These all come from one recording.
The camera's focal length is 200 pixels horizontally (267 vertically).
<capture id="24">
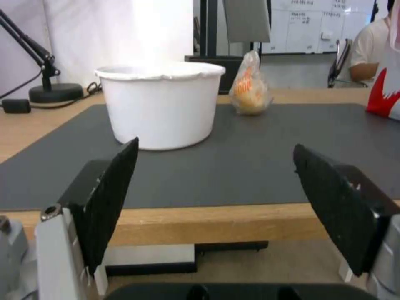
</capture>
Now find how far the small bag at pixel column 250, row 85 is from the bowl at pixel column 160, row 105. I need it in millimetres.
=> around 241 millimetres
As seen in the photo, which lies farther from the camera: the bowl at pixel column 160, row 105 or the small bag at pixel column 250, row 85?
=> the small bag
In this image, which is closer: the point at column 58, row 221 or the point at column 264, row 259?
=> the point at column 58, row 221
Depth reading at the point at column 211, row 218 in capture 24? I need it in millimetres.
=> around 220 millimetres
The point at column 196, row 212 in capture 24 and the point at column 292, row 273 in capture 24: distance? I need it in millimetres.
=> around 1175 millimetres
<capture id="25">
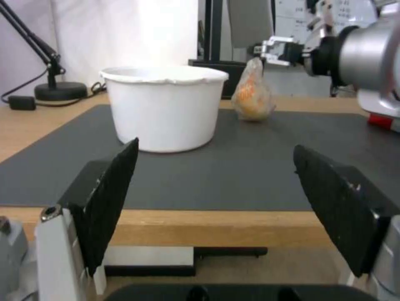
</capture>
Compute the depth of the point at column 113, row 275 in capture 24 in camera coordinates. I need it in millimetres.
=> around 1120 millimetres
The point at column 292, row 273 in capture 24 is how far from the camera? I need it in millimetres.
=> around 1152 millimetres
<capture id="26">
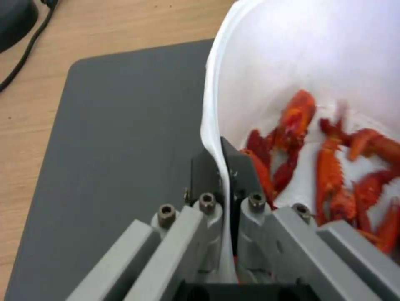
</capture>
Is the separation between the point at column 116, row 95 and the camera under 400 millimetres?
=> yes
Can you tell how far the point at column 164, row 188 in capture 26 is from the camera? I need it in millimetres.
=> around 196 millimetres
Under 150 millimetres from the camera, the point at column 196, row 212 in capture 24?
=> no
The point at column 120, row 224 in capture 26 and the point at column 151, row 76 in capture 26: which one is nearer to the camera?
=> the point at column 120, row 224 in capture 26
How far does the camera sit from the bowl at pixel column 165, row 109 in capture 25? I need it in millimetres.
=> around 305 millimetres
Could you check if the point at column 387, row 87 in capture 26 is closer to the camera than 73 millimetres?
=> no
